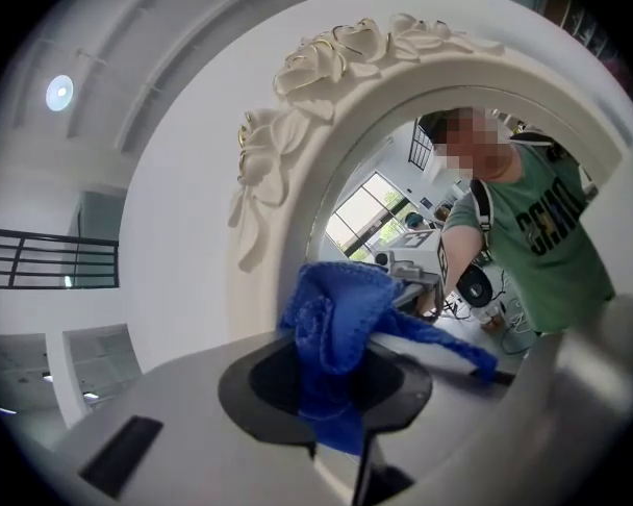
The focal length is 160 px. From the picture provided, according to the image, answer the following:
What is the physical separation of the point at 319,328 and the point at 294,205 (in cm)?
7.5

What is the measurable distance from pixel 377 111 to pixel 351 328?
143 millimetres

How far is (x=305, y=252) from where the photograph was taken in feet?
0.356

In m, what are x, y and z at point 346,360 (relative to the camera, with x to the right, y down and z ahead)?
(0.016, 0.060, 0.077)

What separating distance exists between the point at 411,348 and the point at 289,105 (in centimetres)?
16.2

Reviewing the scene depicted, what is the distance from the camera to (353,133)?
89 mm

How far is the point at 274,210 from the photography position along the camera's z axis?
9.4 centimetres

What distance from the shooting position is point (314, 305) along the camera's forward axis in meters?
0.095

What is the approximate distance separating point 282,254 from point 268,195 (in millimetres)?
39

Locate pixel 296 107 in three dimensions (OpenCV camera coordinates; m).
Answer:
(-0.014, -0.094, 0.080)

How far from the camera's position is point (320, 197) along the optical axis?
10.2cm

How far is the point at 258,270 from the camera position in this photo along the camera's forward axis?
0.099 meters

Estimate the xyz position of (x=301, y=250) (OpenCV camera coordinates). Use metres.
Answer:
(-0.010, -0.002, 0.105)

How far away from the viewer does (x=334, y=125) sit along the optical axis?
0.080m

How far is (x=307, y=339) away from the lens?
0.283 ft

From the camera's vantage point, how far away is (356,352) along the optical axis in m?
0.077

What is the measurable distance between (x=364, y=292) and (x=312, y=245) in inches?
1.89

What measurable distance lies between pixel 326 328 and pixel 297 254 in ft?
0.164
